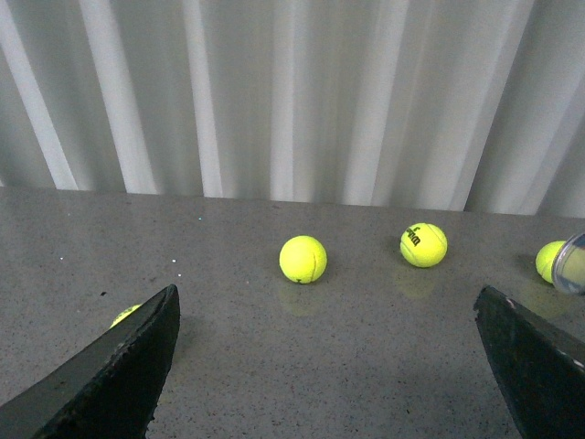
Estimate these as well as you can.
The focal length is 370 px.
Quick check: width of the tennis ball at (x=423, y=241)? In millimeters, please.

67 mm.

